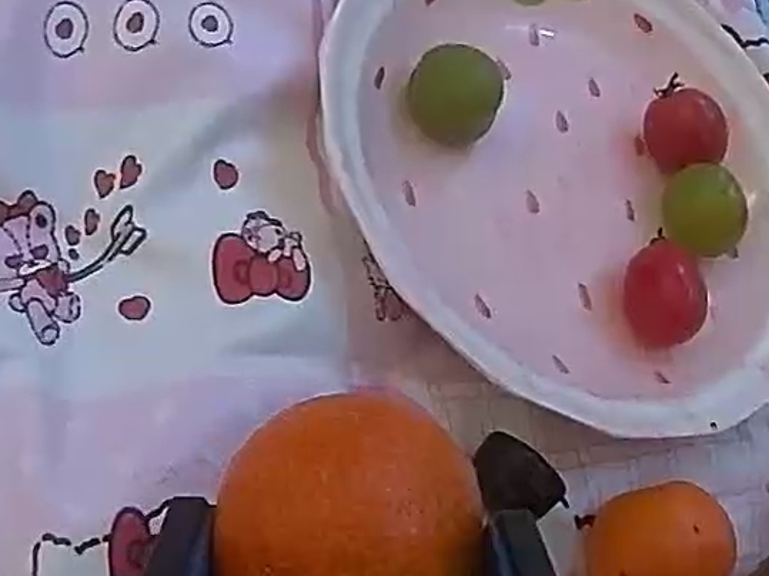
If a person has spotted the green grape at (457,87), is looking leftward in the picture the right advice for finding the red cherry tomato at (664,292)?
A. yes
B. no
B
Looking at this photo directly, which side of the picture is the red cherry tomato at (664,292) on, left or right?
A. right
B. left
A
